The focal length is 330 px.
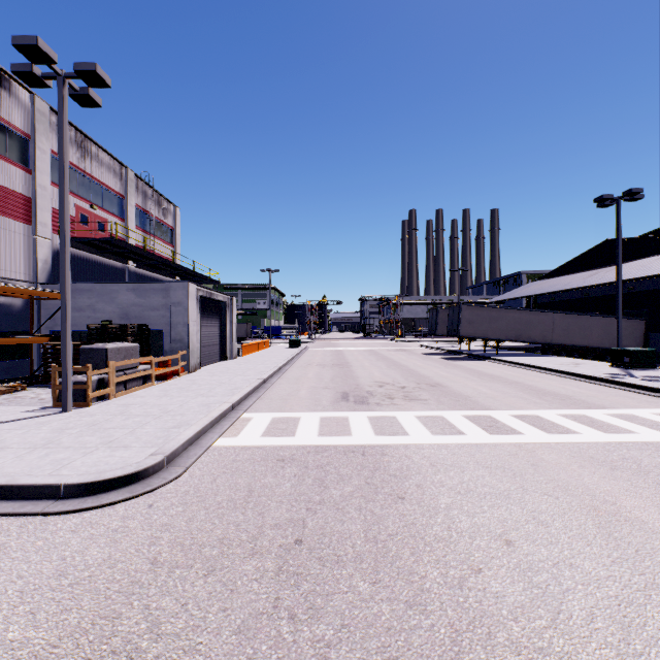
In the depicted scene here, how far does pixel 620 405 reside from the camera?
10797mm

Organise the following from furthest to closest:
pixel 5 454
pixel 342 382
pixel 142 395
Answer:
pixel 342 382, pixel 142 395, pixel 5 454

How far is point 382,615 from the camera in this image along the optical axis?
3031 mm

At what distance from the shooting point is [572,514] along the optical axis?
182 inches

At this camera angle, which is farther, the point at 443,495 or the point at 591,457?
the point at 591,457

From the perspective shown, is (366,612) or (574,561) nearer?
(366,612)

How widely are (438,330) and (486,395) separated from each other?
20262mm

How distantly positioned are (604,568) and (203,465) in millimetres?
6113

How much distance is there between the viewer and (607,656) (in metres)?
2.63

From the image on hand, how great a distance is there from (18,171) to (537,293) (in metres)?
39.3

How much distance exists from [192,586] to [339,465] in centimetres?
334

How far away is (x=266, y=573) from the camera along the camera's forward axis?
3555 millimetres

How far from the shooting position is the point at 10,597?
129 inches

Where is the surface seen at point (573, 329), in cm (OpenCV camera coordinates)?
(2010, -4, 2720)

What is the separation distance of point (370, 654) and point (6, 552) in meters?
4.38

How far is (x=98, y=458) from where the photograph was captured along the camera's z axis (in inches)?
241

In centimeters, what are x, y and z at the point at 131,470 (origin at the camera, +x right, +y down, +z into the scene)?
(-331, 235, 551)

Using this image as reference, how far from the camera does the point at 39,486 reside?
5.09 m

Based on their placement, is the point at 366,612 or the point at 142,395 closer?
the point at 366,612

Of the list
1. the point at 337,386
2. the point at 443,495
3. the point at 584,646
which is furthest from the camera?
the point at 337,386

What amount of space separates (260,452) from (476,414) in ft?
21.6

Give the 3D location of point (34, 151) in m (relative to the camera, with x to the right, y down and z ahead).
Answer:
(-15.64, -9.47, 17.47)

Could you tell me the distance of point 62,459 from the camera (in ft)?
20.0
